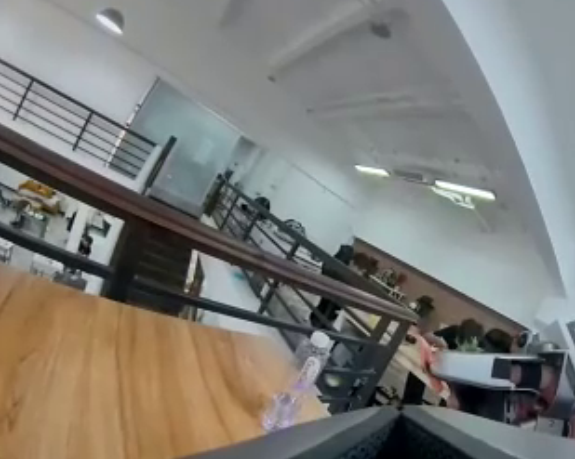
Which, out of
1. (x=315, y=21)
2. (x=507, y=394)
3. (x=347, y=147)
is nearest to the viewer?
(x=507, y=394)

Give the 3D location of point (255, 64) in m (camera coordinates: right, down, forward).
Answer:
(-0.720, -2.975, 5.118)

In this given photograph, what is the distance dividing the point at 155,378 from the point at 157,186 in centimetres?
593.1

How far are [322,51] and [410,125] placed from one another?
1.58 meters

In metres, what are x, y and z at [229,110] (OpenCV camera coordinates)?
(-1.157, -2.222, 5.528)

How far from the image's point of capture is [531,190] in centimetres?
119.2

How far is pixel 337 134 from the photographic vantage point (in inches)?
230.51

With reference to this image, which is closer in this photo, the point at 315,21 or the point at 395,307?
the point at 395,307

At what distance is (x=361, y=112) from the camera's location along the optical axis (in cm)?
425.4

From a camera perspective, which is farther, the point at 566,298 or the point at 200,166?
the point at 200,166

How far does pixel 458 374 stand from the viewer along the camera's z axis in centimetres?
20.2

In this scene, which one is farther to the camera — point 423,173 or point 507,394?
point 423,173

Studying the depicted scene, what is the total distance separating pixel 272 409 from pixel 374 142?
5298 mm

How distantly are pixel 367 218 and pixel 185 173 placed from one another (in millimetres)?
3856

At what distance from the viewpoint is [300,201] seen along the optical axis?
5.84 metres

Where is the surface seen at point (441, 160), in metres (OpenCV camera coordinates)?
(2.316, -1.169, 3.952)

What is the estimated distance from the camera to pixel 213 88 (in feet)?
17.24

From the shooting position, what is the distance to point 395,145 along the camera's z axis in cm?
467.7

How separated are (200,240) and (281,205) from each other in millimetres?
5128

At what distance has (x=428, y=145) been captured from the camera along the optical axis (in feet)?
12.79

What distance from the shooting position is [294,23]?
3.54 metres

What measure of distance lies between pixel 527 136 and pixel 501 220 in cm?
330.0

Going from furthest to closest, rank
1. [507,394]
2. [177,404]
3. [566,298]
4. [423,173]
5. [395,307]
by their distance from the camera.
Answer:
1. [423,173]
2. [566,298]
3. [395,307]
4. [177,404]
5. [507,394]
